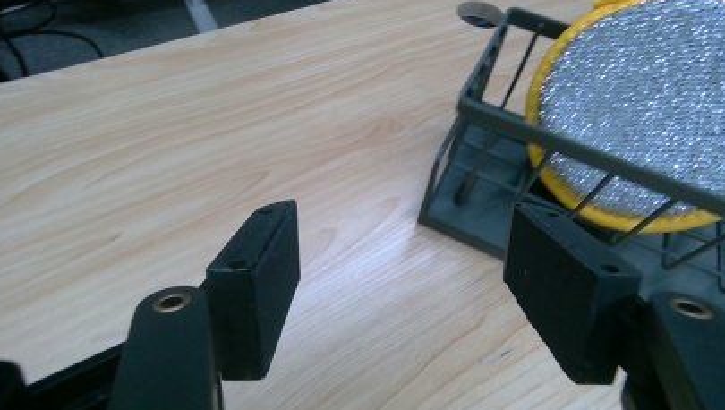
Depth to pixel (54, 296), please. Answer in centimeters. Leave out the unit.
21.4
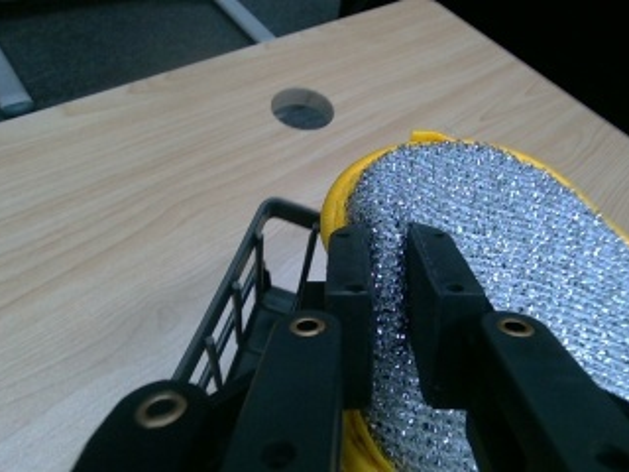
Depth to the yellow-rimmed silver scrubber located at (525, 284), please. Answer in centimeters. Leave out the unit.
10.7
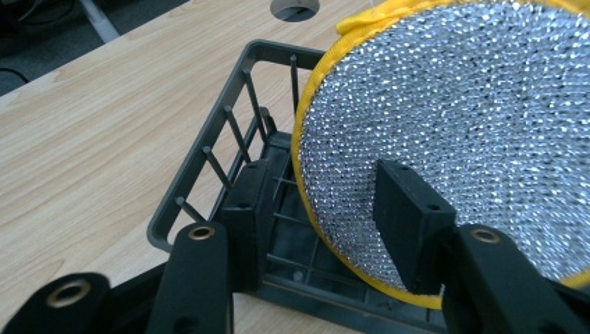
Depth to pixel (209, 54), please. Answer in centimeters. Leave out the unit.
27.0
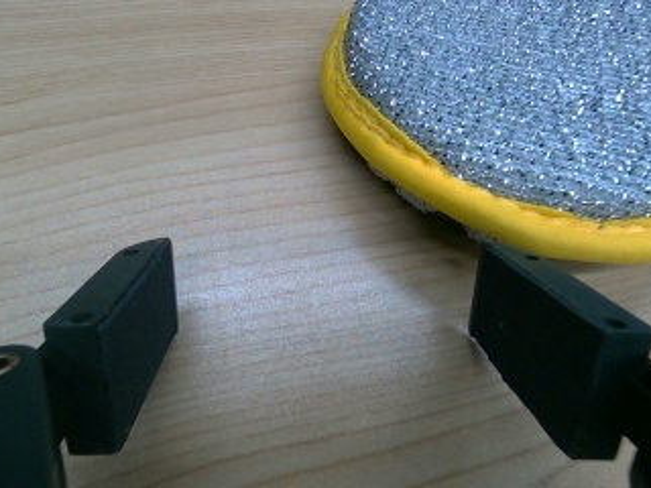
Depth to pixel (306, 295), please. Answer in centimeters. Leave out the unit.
11.1
